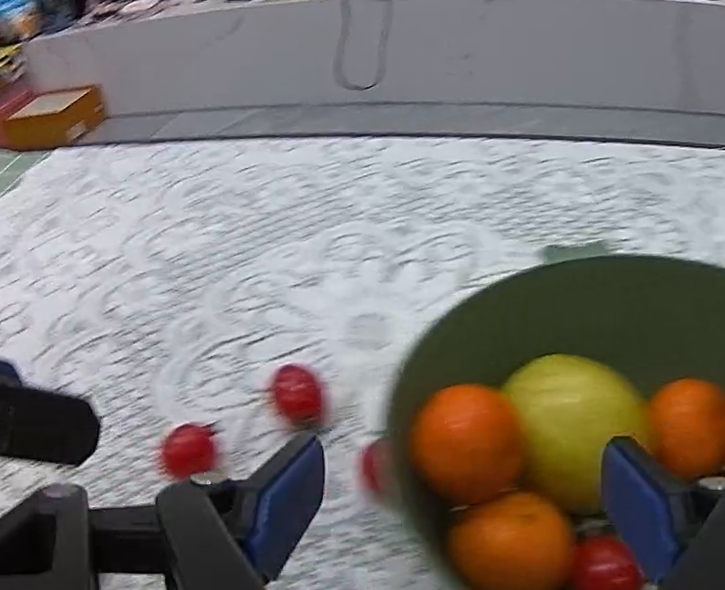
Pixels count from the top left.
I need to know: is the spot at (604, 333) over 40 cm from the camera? nope
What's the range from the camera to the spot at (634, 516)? around 11 cm
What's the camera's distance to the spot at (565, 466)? around 25 cm
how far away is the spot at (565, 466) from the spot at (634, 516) around 15 cm
